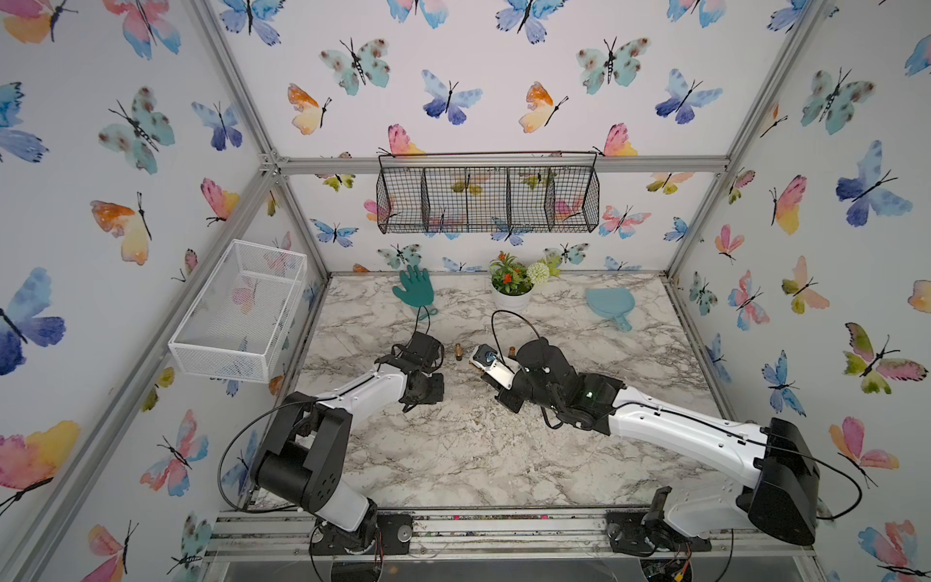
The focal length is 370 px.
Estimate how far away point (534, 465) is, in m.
0.85
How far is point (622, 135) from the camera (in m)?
0.92
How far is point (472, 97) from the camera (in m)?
0.85
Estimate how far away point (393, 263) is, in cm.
124.6
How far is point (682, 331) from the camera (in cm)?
109.1
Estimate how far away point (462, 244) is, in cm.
119.8
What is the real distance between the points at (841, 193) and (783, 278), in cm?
19.8
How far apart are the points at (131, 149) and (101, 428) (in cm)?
44.8
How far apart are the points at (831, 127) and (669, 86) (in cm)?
32.0
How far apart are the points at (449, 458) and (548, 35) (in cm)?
94.8
